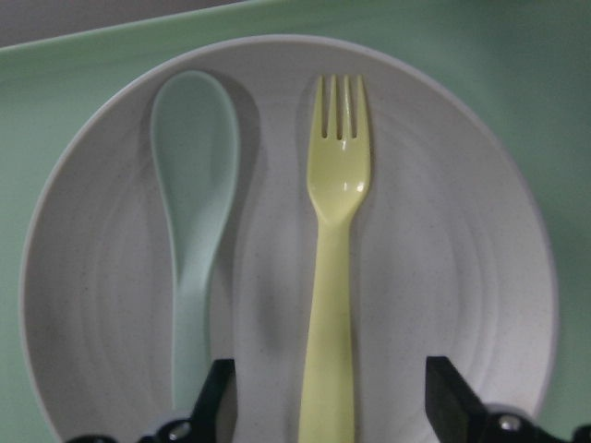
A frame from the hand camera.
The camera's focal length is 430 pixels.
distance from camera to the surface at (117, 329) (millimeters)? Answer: Somewhere near 181 millimeters.
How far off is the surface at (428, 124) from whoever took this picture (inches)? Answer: About 6.4 inches.
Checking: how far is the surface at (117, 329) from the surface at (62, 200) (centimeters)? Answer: Looks like 5.8 centimeters.
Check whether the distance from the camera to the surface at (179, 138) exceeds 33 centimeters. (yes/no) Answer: no
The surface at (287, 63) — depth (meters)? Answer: Estimated at 0.165 meters.
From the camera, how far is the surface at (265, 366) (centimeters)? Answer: The camera is 18.0 centimeters from the surface at (265, 366).
